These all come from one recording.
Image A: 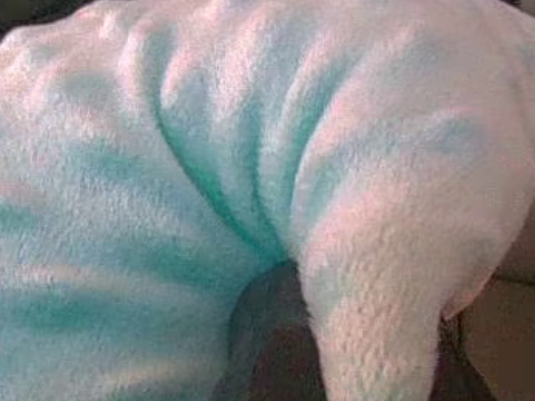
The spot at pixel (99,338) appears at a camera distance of 8.9 cm.
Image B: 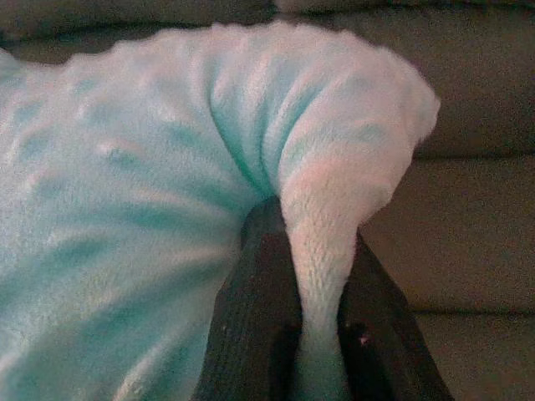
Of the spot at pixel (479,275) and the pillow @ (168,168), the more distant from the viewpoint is the spot at pixel (479,275).
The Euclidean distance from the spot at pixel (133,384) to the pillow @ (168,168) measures 5.3 cm.
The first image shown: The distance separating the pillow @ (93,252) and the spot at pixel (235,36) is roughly 4.7 cm.
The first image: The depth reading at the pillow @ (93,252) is 9.6 cm.
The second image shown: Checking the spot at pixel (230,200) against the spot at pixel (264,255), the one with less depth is the spot at pixel (264,255).
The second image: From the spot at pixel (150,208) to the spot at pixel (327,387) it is 5.8 cm.
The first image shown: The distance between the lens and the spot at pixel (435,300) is 6.7 cm.
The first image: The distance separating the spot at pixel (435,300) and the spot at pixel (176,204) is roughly 5.0 cm.
